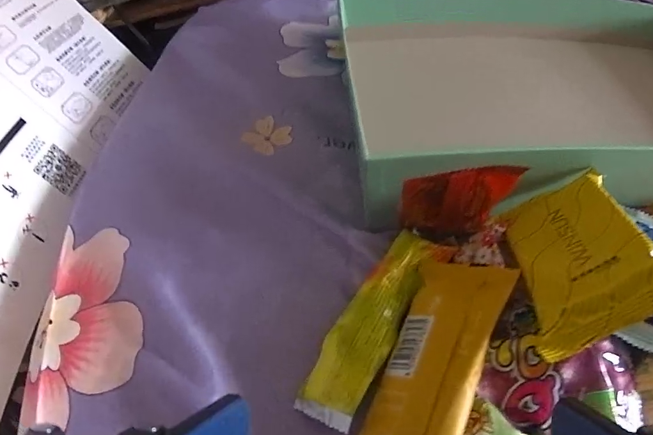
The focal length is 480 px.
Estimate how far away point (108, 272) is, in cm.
26.2
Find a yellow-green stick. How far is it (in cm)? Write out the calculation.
Pixel: (361, 340)
Opposite edges: (315, 418), (423, 238)
Span in the image = sqrt((423 - 315)^2 + (418 - 238)^2) = 210 px
Actual span: about 10.6 cm
Distance from the camera = focal length * actual span / span in the image = 480 * 10.6 / 210 = 24.2 cm
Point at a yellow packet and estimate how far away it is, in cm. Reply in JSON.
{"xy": [591, 264], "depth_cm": 19.5}
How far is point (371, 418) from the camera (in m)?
0.203
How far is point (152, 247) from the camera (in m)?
0.271
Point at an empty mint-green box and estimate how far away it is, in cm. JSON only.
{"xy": [581, 160], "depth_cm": 25.4}
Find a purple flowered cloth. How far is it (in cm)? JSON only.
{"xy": [188, 295], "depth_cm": 25.3}
